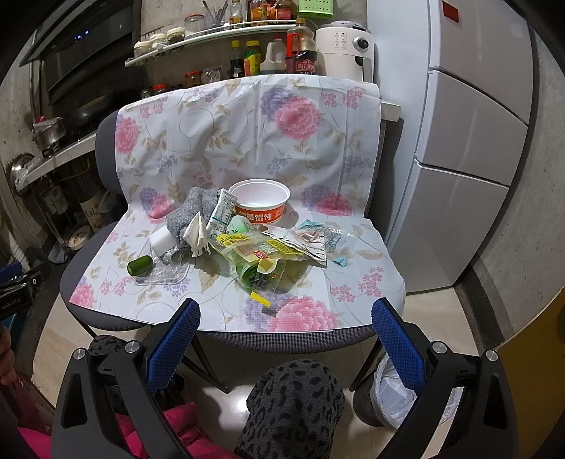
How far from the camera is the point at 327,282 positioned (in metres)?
0.390

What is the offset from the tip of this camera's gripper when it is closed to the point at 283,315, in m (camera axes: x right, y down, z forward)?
(-0.003, 0.085, 0.211)

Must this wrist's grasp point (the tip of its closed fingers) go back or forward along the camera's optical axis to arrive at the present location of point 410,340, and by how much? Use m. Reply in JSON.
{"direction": "back", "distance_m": 0.057}

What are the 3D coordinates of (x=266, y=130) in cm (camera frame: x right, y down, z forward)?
(-4.5, -26.9, 48.1)

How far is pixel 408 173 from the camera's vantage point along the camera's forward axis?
0.542 m

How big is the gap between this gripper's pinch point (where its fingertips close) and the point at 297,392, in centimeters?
21.1

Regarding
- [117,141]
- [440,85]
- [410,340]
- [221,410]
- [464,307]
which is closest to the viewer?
[410,340]

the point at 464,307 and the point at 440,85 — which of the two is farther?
the point at 464,307

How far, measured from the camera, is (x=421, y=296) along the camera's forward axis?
2.837 feet

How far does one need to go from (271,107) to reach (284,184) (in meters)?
0.209

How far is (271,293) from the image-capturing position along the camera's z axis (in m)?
0.372

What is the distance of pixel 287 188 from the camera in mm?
568

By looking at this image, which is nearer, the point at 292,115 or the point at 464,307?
the point at 292,115

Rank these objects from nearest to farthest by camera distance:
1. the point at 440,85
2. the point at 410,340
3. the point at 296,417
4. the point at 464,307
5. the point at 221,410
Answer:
the point at 410,340, the point at 296,417, the point at 440,85, the point at 221,410, the point at 464,307

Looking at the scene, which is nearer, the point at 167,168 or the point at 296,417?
the point at 296,417

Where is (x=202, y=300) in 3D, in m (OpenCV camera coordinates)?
(-0.144, 0.104, 0.354)

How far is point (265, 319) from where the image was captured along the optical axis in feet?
1.099

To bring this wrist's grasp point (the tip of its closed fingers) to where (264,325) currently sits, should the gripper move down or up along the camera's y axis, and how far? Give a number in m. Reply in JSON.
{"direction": "down", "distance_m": 0.097}

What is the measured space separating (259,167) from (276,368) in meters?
0.454

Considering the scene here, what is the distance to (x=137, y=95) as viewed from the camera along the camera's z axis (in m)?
0.728

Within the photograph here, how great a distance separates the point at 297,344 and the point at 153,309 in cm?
26.4

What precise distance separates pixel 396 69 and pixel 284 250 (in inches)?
26.82

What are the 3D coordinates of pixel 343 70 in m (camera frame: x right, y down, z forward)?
(0.203, -0.592, 0.564)

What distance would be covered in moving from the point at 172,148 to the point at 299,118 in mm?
332

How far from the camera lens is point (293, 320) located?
0.332 m

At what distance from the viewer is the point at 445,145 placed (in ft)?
1.368

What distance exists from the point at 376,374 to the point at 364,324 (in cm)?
22.5
